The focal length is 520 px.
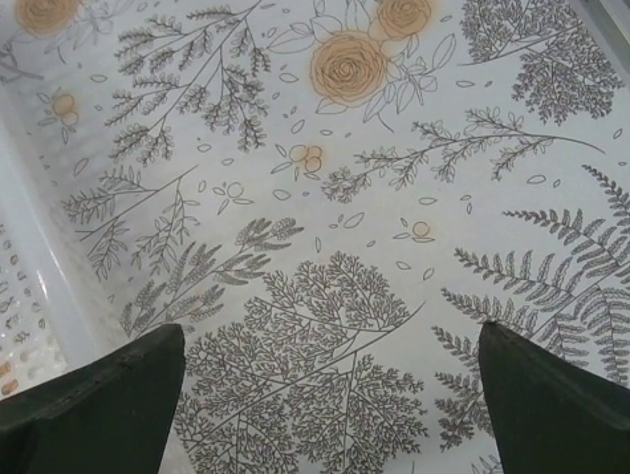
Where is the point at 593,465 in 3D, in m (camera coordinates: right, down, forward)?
(0.045, 0.036, 0.079)

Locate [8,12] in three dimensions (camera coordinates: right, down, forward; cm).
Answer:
(-17.8, -13.0, 31.5)

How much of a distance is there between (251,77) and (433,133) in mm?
99

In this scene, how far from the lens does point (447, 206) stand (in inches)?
9.69

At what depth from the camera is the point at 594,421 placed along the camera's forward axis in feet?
0.259

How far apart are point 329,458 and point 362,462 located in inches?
0.59

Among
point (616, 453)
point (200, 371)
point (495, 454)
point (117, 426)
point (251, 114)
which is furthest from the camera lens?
point (251, 114)

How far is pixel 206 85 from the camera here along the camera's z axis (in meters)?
0.283

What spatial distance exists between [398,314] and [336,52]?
5.44 inches

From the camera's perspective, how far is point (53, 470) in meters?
0.080

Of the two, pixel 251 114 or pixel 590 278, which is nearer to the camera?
pixel 590 278

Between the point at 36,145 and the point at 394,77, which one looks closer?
the point at 394,77

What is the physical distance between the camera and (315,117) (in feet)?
0.879

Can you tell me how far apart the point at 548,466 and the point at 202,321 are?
0.186m

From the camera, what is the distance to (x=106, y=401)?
0.325ft

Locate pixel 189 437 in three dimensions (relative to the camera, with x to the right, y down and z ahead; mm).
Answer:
(-59, 94, 241)

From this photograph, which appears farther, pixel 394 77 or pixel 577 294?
pixel 394 77

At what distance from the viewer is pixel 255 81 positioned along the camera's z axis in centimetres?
27.8

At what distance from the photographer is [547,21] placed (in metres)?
0.259

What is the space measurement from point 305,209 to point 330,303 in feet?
0.158

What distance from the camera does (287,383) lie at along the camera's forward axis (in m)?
0.239

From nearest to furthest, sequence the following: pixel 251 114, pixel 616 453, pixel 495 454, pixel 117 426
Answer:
pixel 616 453
pixel 117 426
pixel 495 454
pixel 251 114

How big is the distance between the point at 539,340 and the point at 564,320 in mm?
14
